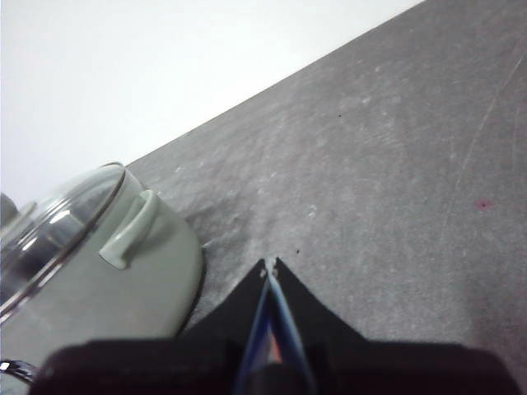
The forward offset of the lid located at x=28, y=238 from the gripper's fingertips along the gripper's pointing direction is 23 cm.
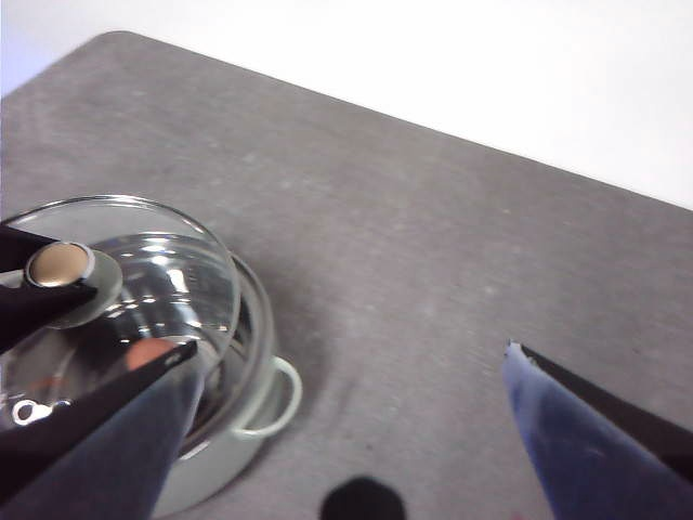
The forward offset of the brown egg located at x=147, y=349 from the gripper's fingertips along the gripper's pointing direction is 28 cm.
